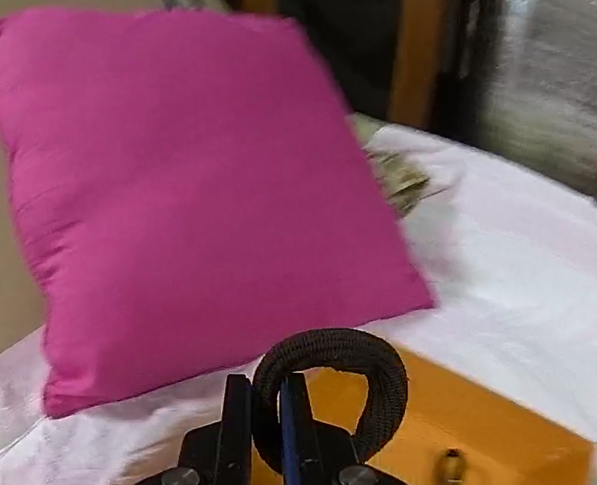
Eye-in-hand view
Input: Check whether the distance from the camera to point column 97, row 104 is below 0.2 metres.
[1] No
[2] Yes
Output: 1
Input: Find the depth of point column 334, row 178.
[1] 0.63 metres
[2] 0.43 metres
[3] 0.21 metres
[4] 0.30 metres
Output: 2
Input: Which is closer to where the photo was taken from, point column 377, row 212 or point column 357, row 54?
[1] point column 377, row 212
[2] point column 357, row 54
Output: 1
